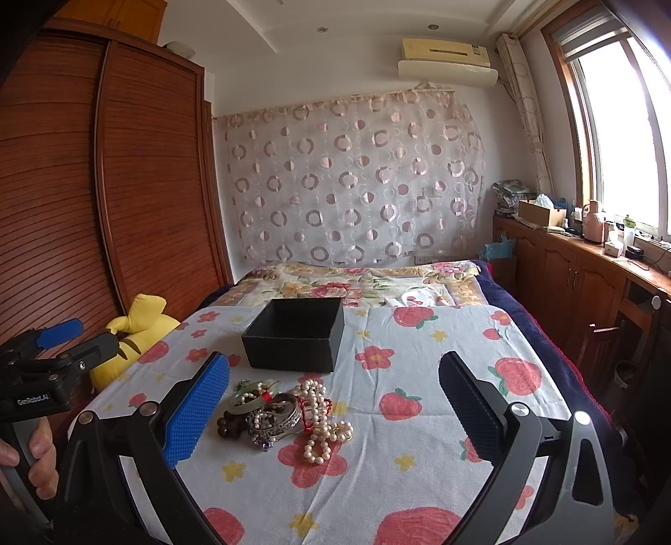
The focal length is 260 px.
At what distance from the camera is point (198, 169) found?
3.893 ft

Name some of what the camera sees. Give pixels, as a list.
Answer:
- pale green bangle (247, 400)
- pearl strand (323, 419)
- silver bracelet (276, 414)

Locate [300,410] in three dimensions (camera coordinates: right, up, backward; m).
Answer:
(-0.036, -0.134, -0.247)

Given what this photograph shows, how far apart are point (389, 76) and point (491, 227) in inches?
63.37

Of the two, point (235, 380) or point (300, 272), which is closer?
point (235, 380)

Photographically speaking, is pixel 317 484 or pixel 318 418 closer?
pixel 317 484

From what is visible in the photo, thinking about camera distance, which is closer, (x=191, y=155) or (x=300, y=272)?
(x=191, y=155)

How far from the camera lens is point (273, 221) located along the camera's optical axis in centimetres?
225.6

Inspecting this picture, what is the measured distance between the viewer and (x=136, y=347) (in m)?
0.588

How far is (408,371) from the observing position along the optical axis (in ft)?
1.059

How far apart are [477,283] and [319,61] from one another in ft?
7.316

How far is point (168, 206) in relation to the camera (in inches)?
38.96

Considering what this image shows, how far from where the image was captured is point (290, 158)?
2029 mm

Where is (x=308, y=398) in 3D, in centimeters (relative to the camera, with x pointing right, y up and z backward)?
(-3.0, -13.2, -27.6)

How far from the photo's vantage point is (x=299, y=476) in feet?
0.633

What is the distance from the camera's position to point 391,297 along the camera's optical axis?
1.175m

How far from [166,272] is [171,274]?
0.126 feet

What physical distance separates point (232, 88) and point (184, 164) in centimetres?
152.1
